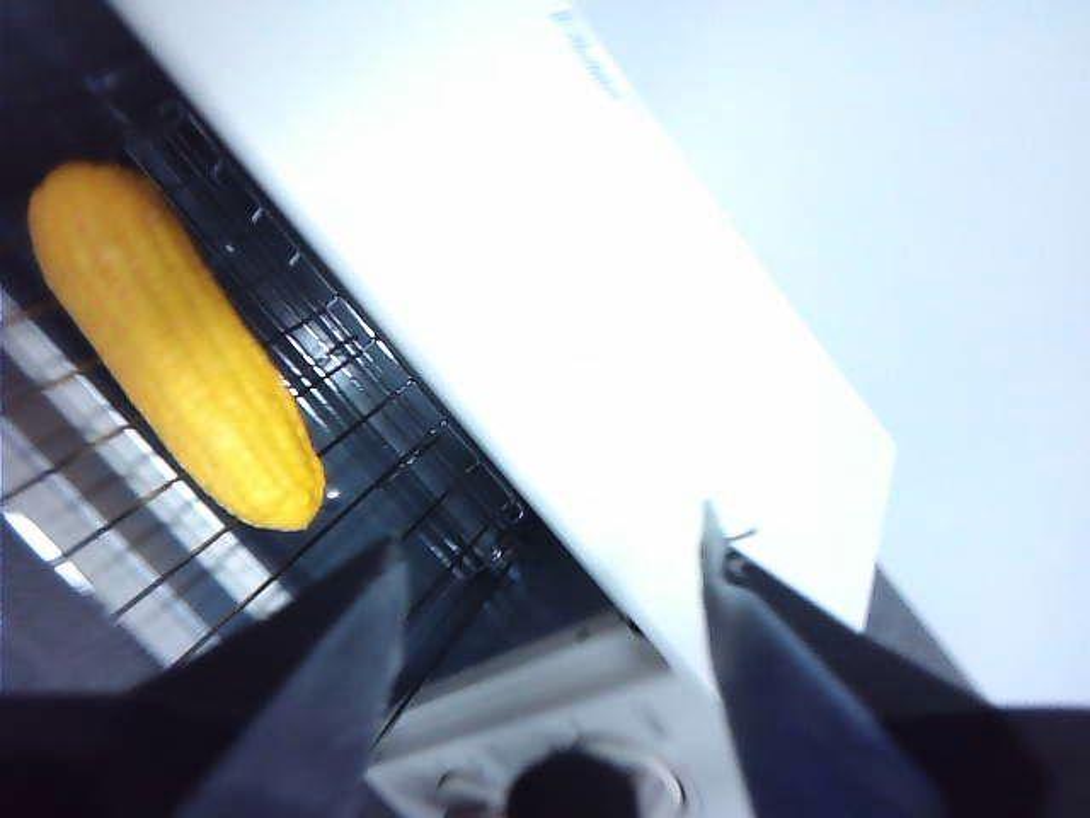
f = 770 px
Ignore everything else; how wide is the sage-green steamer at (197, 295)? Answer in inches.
no sage-green steamer in this image
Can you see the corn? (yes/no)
yes
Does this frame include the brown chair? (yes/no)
no
